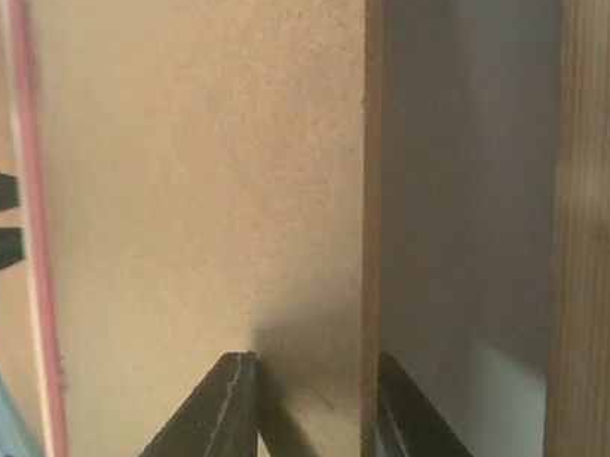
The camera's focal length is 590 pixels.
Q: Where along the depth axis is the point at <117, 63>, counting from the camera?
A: About 139 mm.
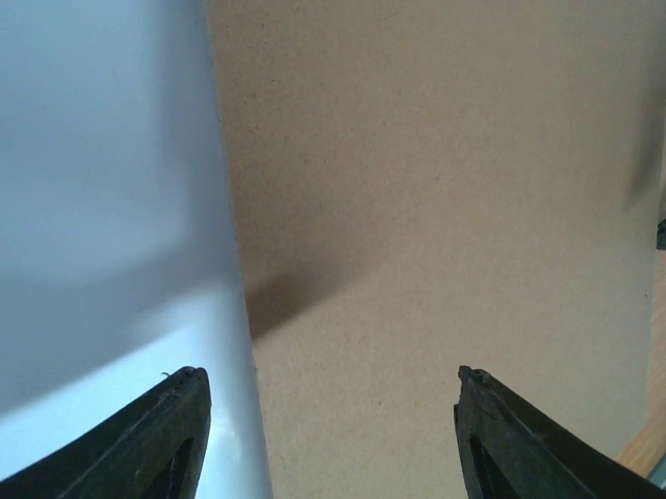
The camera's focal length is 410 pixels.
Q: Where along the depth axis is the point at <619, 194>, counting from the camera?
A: About 246 mm.
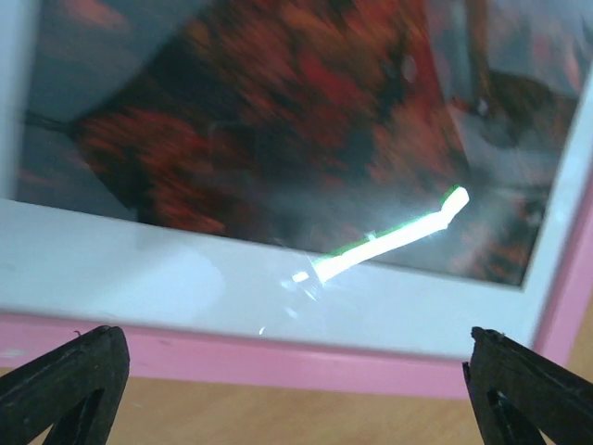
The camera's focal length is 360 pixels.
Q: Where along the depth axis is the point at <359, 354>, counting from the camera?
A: About 201 mm.
